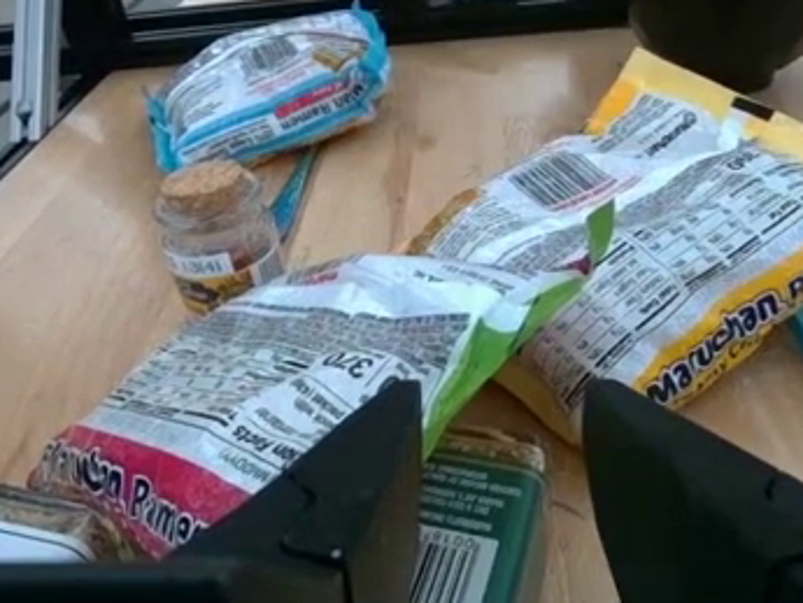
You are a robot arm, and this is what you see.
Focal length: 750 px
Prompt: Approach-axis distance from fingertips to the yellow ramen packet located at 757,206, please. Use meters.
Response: 0.13 meters.

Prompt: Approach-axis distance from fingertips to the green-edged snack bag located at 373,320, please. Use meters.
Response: 0.06 meters.

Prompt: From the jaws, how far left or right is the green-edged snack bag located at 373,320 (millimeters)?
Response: 23 millimeters left.

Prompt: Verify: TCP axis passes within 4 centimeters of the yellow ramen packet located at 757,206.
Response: No.

